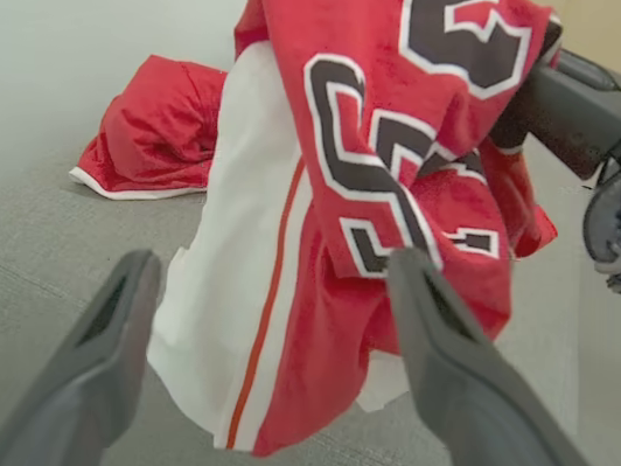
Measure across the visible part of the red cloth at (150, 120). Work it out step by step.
Actual size ≈ 12.6 cm
Opposite edges: (134, 198), (163, 58)
Size in pixels = √((163 − 134)² + (198 − 58)²) = 143 px
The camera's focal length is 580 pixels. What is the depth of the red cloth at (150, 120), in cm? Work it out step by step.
Distance = focal length × actual size / size in pixels = 580 × 12.6 / 143 = 51.1 cm
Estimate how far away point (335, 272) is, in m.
0.135
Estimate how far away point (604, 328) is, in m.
0.987
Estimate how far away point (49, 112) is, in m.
0.863
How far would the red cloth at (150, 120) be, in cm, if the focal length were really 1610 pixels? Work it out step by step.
Distance = focal length × actual size / size in pixels = 1610 × 12.6 / 143 = 141.9 cm
